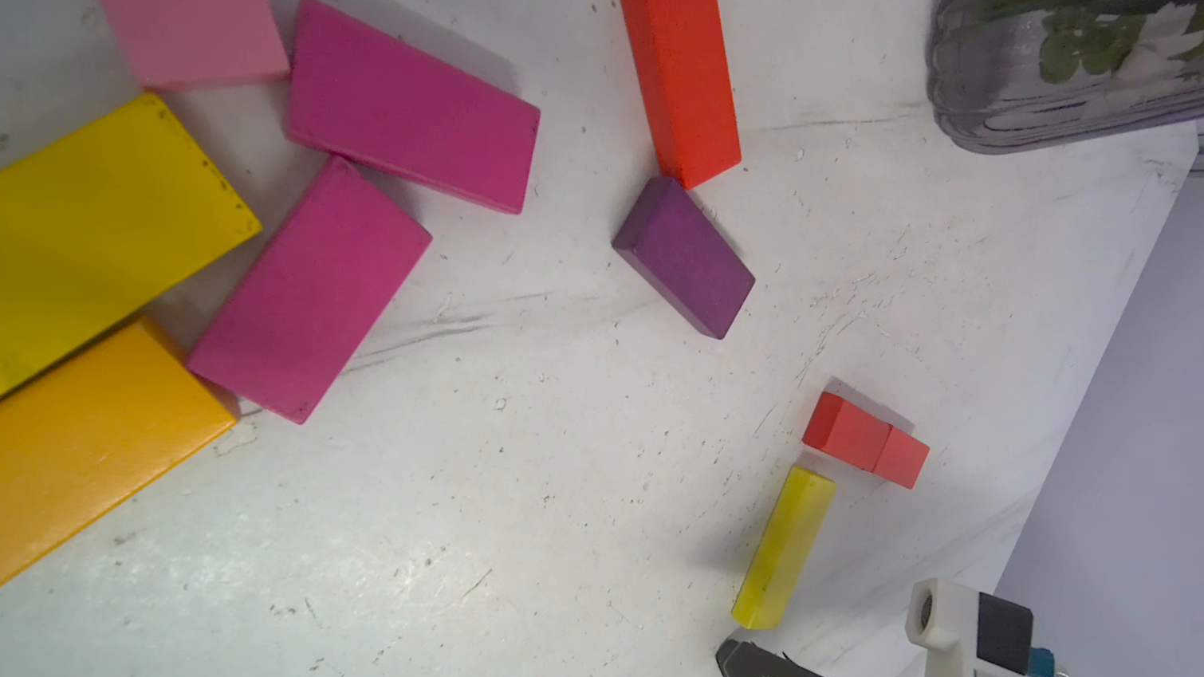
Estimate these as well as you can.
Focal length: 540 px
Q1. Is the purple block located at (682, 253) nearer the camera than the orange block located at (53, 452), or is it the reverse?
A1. The orange block

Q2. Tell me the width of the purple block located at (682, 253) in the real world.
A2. 1.3 in

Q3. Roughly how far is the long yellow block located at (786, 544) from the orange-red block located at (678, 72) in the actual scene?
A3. 8.7 in

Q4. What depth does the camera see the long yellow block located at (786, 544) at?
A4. 11.7 in

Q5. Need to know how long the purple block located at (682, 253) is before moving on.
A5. 2.3 in

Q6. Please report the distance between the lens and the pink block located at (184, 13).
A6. 4.3 in

